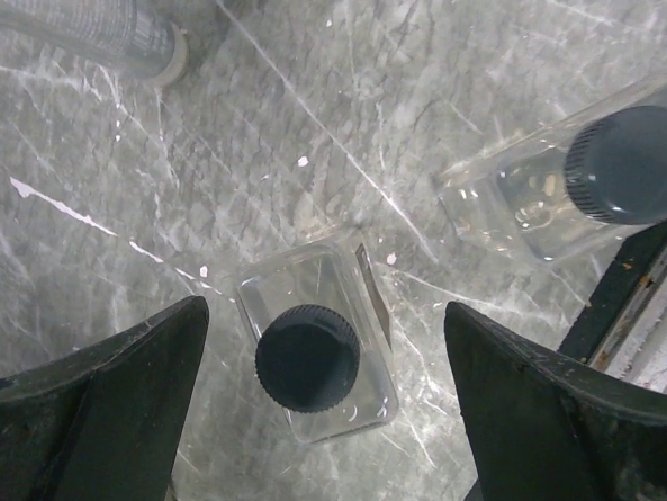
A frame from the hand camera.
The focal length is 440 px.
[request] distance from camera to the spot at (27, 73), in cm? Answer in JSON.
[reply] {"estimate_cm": 33.8}
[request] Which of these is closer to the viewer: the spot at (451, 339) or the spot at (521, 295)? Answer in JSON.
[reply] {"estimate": "spot at (451, 339)"}
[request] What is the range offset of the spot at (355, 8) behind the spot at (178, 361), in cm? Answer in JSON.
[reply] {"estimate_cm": 18.4}
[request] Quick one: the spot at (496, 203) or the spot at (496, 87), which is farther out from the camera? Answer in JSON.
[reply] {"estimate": "spot at (496, 87)"}
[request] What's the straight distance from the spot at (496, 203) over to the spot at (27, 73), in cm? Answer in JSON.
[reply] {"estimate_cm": 36.8}
